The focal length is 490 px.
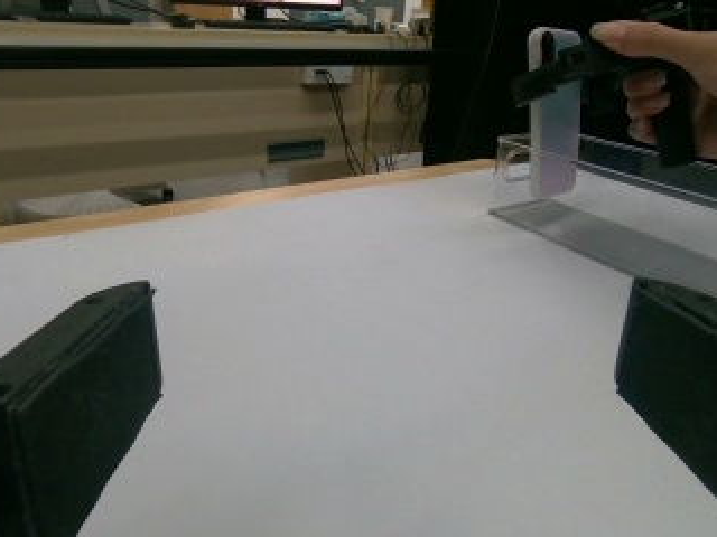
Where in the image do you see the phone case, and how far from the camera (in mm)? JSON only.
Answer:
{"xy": [554, 115], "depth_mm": 449}

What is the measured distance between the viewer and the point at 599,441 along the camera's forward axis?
22.3 cm

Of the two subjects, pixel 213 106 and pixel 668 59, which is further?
pixel 213 106

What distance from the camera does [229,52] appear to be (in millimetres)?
1080

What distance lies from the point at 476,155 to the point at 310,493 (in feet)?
4.67

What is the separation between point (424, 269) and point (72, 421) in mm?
319

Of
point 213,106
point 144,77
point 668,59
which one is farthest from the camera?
point 213,106

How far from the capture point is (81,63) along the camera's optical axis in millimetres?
924

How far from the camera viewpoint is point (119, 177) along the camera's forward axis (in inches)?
52.92

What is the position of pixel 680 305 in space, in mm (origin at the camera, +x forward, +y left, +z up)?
(87, -56, -6)

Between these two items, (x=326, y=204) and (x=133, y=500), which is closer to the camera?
(x=133, y=500)

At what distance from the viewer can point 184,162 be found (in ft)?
4.68

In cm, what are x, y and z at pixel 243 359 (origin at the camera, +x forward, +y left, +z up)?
(25.9, 6.2, -4.9)

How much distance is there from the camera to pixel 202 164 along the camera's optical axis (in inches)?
57.46

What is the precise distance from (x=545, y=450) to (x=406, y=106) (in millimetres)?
1682

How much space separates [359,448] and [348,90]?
1.55 meters

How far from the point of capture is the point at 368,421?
22.4 cm

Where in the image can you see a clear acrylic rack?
[648,224]

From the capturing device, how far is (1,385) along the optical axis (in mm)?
55
